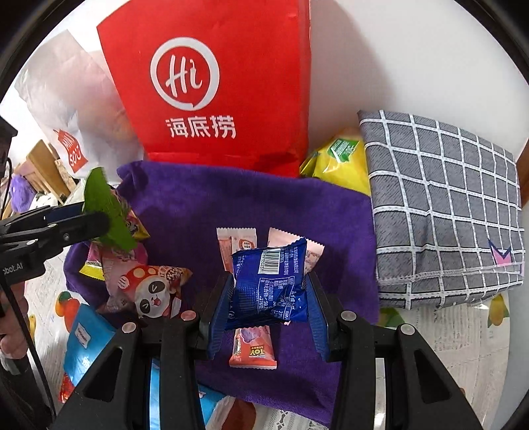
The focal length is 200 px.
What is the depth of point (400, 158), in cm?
18.9
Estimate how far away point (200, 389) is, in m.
0.099
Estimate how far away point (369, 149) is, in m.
0.198
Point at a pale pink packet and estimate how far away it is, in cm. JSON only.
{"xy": [278, 237], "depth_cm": 18.9}
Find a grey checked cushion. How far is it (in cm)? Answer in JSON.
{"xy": [443, 209], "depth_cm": 17.0}
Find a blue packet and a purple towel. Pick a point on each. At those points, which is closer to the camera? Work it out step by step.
Blue packet: at (268, 294), depth ≈ 10.8 cm
Purple towel: at (181, 203), depth ≈ 24.9 cm
Depths: 10.8 < 24.9
Answer: blue packet
